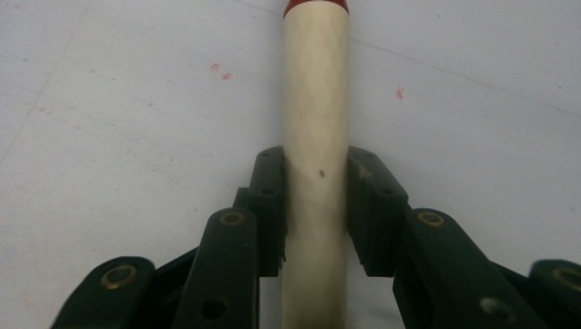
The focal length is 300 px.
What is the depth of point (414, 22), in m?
0.128
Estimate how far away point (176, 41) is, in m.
0.124
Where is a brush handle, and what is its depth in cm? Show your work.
Location: (315, 111)
Edges: (289, 164), (346, 164)
Apparent size = 346 - 289 = 57 px
Real size ≈ 1.7 cm
Depth = focal length × real size / apparent size = 300 × 1.7 / 57 = 8.9 cm
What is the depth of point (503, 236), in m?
0.112
